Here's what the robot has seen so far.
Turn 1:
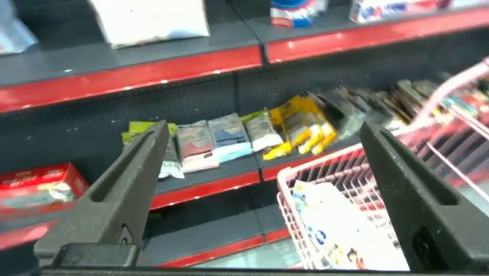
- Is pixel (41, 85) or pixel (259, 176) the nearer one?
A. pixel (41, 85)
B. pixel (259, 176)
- A. pixel (41, 85)
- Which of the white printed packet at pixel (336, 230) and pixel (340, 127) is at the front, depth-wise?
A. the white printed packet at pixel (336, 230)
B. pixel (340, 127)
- A. the white printed packet at pixel (336, 230)
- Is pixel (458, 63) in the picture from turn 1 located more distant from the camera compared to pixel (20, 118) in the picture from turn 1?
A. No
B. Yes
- B. Yes
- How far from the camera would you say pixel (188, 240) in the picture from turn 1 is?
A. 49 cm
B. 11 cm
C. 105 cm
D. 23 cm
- C. 105 cm
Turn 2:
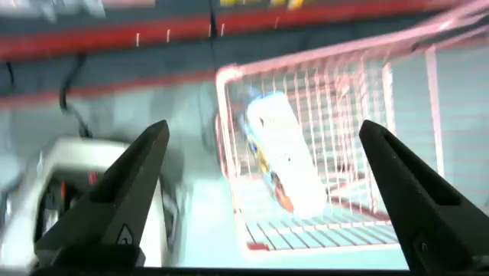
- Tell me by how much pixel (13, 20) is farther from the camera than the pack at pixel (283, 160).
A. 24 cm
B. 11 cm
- B. 11 cm
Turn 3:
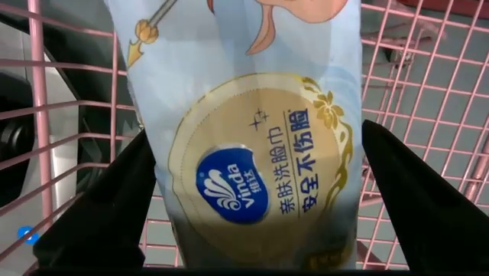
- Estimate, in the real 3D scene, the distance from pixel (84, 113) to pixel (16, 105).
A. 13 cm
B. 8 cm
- A. 13 cm
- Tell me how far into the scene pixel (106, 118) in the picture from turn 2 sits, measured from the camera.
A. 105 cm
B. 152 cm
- A. 105 cm
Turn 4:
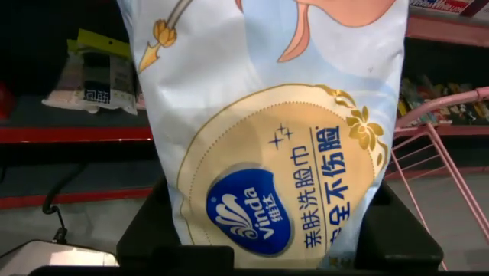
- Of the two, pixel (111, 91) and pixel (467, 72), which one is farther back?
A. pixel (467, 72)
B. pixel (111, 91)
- A. pixel (467, 72)
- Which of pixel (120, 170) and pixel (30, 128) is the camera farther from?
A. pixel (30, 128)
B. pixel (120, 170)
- B. pixel (120, 170)
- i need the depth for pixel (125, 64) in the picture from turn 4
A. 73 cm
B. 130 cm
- A. 73 cm
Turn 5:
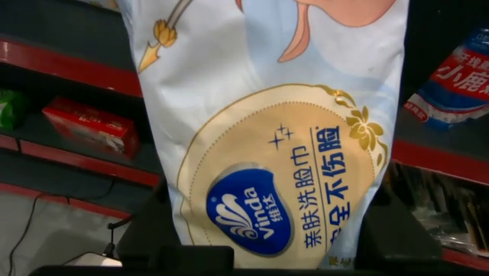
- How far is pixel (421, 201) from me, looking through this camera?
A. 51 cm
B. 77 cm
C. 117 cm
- B. 77 cm
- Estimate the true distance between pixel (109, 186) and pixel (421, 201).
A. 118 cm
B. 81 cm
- A. 118 cm
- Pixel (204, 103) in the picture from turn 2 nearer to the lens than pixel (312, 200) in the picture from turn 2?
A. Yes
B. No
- B. No
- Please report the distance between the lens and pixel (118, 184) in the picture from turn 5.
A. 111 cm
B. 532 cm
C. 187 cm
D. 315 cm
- A. 111 cm
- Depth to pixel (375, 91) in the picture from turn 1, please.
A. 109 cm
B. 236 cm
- A. 109 cm
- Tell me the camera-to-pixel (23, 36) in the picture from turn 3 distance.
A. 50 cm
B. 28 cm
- A. 50 cm
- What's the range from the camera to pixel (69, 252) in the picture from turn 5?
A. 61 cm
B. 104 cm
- B. 104 cm
